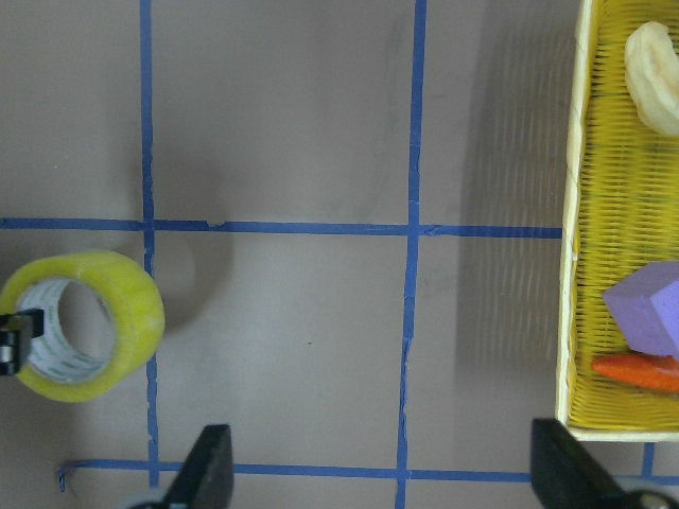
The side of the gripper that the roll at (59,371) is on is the left.
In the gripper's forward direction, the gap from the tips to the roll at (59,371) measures 20.2 cm.
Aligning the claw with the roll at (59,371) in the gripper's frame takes 22.6 cm to the left and 5.1 cm down.
